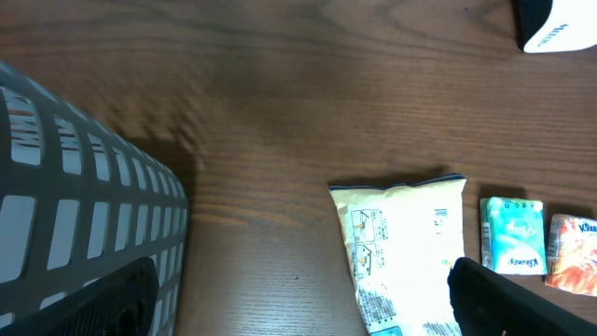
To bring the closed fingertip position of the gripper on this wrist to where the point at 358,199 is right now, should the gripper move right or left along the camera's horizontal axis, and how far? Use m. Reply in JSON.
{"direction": "right", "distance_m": 0.058}

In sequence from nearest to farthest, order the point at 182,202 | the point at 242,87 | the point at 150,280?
the point at 150,280, the point at 182,202, the point at 242,87

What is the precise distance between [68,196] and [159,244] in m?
0.114

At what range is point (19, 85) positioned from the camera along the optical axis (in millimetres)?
117

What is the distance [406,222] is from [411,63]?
18.8cm

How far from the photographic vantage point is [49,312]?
2.54 inches

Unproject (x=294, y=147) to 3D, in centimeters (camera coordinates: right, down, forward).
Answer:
(-0.7, -2.3, 33.5)

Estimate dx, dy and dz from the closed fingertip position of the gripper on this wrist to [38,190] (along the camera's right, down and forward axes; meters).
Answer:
(-0.097, -0.025, 0.016)

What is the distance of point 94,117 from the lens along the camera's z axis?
0.339 metres

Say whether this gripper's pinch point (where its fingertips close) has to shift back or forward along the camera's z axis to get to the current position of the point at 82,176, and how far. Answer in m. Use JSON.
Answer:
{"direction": "forward", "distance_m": 0.042}

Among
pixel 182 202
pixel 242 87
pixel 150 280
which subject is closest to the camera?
pixel 150 280

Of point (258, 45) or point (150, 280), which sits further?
point (258, 45)

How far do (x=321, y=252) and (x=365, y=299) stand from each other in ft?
0.212

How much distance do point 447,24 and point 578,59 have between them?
15.8 cm

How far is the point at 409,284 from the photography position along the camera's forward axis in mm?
283

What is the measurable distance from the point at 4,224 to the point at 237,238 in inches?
9.08

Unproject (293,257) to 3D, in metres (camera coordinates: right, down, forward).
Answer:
(-0.008, 0.093, 0.318)

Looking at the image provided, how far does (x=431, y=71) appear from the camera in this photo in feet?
1.144

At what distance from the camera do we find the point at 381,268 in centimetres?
27.8

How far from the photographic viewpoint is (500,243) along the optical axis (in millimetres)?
293

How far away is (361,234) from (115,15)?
0.377m

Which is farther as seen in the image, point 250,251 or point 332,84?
point 332,84

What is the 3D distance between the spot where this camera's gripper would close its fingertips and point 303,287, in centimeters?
23.6

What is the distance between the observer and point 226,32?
0.354 metres

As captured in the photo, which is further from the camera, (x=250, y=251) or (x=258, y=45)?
(x=258, y=45)

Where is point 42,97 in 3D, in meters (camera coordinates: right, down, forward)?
(-0.110, -0.030, 0.128)

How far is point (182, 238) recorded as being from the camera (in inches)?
11.85
